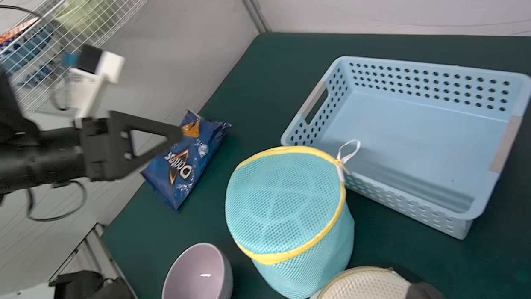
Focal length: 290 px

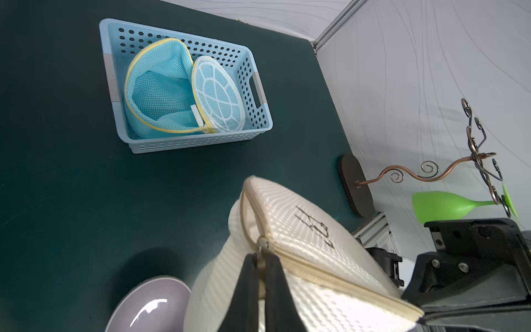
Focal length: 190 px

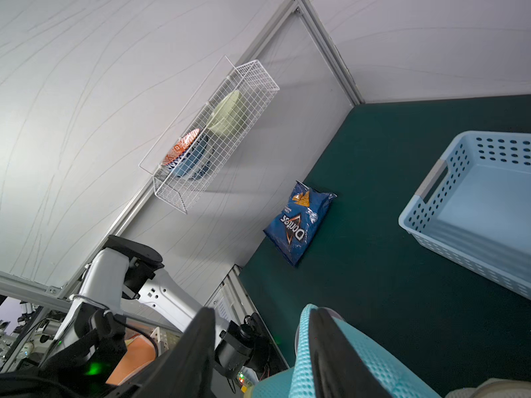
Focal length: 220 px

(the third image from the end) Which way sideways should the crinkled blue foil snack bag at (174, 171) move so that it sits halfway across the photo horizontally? Right.
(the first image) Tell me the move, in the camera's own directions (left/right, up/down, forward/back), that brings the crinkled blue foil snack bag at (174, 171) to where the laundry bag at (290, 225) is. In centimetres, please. Right by 24.6 centimeters, down by 2.0 centimeters and back by 34.7 centimeters.
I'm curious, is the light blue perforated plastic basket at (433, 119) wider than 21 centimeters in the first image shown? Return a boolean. True
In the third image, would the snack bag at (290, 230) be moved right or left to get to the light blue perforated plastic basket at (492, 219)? Right.
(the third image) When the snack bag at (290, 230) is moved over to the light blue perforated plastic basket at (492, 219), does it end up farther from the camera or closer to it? Closer.
